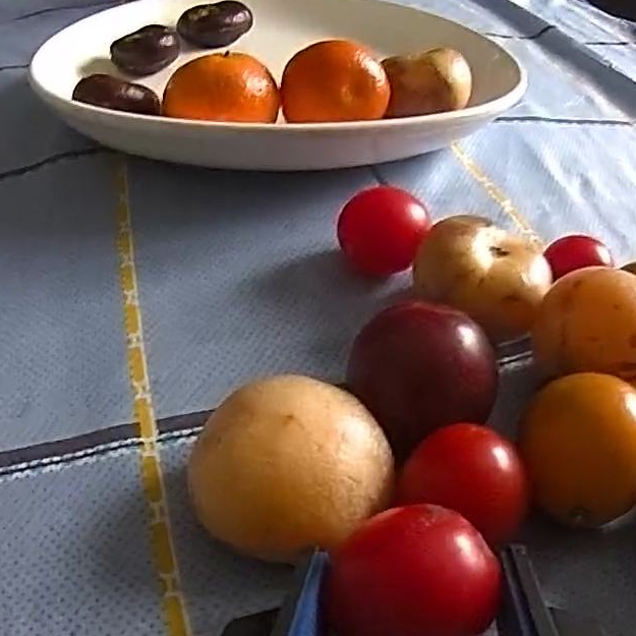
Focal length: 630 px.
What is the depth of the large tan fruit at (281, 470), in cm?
13.9
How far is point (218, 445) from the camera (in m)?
0.130
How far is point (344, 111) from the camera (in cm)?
22.8
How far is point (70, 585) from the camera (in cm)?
12.5
